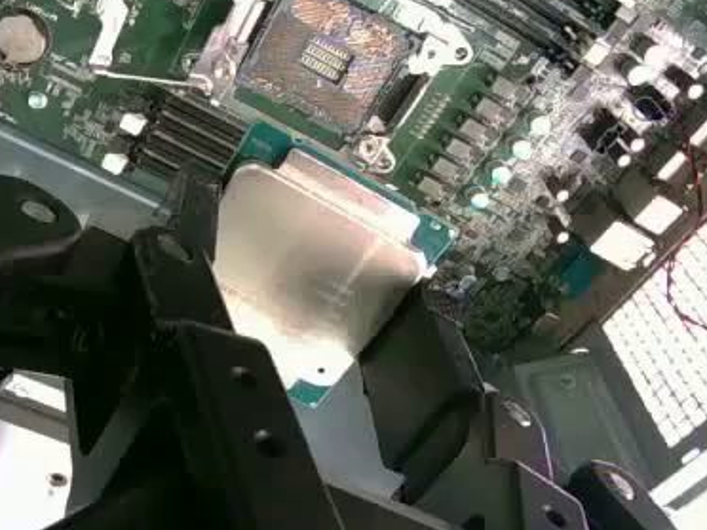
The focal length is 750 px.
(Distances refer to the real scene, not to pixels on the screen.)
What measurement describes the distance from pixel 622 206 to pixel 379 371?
8.97 inches

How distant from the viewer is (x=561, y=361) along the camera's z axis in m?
0.344

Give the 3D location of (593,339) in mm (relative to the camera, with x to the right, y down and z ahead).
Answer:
(107, 34, 354)

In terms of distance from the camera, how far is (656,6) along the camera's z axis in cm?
31.4

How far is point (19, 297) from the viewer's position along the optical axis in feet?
0.317

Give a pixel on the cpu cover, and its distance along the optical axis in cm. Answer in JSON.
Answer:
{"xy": [113, 10], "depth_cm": 24.5}

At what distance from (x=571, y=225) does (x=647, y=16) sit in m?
0.093

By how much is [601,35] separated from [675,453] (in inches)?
6.27

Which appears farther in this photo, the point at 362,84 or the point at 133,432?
the point at 362,84

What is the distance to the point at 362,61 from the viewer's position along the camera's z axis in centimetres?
31.2

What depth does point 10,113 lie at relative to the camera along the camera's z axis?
0.312 meters

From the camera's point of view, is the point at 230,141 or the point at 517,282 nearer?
the point at 230,141

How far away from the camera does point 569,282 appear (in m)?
0.376

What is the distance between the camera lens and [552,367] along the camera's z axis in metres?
0.344

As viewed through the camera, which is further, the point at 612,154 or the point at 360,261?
the point at 612,154

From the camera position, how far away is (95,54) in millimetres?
250

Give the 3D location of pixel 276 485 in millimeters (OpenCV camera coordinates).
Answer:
(-8, 22, 73)

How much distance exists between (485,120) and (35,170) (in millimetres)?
192
